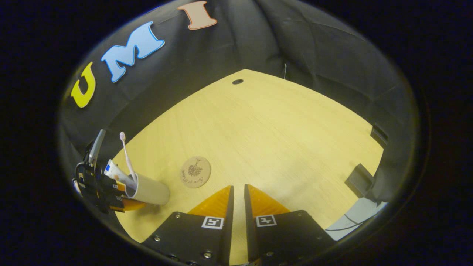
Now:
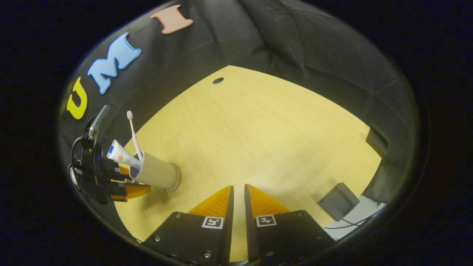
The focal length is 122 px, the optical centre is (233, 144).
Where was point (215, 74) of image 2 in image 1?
[233, 76]
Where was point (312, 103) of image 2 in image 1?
[328, 106]
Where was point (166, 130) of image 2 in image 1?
[187, 123]
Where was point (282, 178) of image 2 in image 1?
[316, 162]
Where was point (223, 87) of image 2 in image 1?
[243, 88]
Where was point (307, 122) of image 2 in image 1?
[326, 120]
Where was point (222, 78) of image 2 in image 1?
[241, 80]
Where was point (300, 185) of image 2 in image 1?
[330, 167]
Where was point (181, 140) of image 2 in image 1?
[210, 132]
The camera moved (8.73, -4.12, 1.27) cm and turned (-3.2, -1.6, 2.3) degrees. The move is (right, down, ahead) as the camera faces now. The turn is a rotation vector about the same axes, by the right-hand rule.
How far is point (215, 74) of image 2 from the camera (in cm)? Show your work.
Same point in image 1: (233, 76)
Lens distortion: too large to triangulate
Estimated depth ~ 51.0 cm
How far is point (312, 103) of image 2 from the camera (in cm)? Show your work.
Same point in image 1: (328, 106)
Lens distortion: too large to triangulate
Estimated depth ~ 22.8 cm
